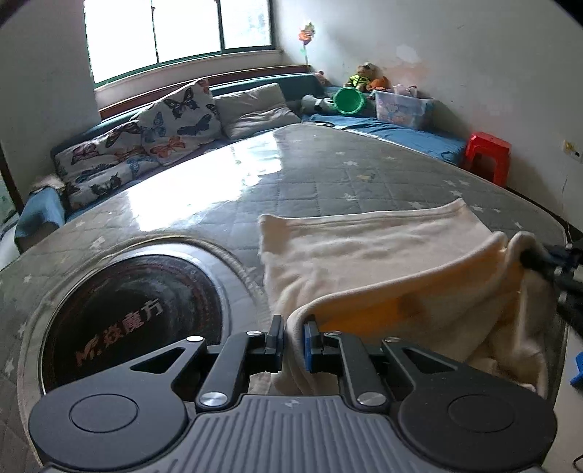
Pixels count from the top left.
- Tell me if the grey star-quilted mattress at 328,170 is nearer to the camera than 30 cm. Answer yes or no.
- no
